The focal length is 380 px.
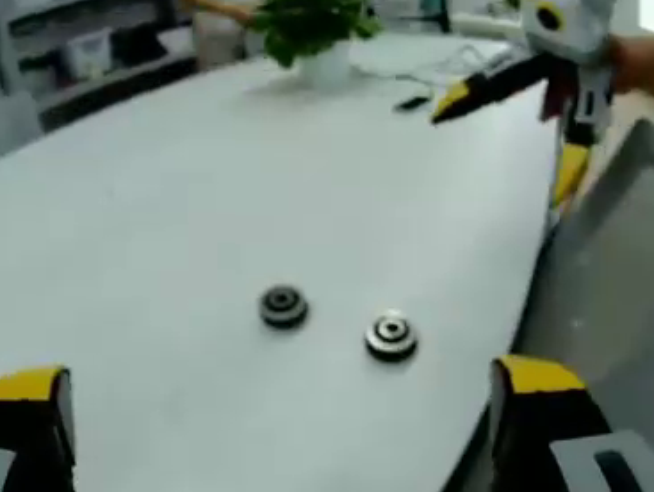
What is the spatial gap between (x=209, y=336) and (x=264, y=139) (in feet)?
1.49

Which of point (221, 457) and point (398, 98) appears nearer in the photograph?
point (221, 457)

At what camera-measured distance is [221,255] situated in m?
0.41

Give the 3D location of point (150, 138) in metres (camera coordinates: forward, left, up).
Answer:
(0.738, 0.382, 0.230)

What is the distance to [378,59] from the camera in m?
1.21

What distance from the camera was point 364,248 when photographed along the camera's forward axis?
415 mm

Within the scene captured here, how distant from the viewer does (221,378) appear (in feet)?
0.95

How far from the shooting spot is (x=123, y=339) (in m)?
0.32

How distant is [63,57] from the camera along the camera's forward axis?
5.721 ft

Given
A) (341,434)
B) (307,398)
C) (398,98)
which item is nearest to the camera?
(341,434)

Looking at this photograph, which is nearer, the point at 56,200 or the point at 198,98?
the point at 56,200

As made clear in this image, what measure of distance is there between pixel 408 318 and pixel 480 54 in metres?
1.37

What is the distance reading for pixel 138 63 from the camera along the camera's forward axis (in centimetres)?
206.8

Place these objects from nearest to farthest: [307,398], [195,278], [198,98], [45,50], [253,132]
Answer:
[307,398], [195,278], [253,132], [198,98], [45,50]

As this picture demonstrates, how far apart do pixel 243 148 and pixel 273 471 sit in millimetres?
549

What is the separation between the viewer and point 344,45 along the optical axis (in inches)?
34.95

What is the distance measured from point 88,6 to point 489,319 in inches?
113.01

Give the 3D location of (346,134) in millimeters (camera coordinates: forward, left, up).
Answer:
(678, -39, 203)

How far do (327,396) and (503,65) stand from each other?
327 mm

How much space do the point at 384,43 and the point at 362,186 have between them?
130.9cm

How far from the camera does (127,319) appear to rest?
33.5 centimetres

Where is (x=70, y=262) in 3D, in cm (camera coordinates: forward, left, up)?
(40.3, 32.2, -3.1)

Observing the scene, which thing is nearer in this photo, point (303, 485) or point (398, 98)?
point (303, 485)
